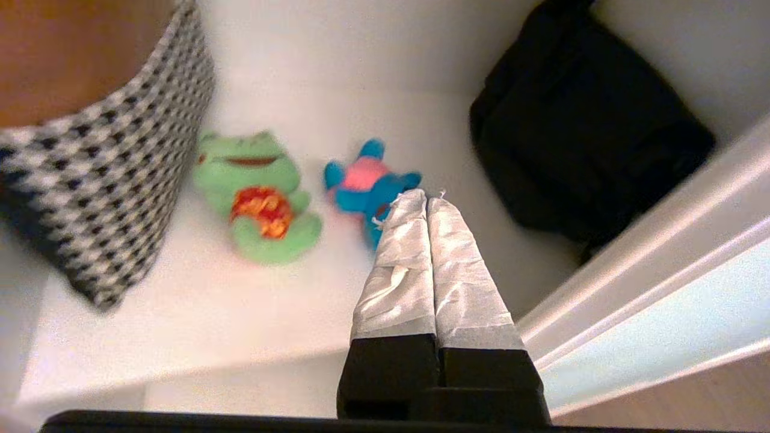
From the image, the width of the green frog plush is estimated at 11 centimetres.
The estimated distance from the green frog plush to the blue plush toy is 14 centimetres.
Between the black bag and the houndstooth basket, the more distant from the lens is the black bag.
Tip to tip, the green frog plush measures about 19 centimetres.
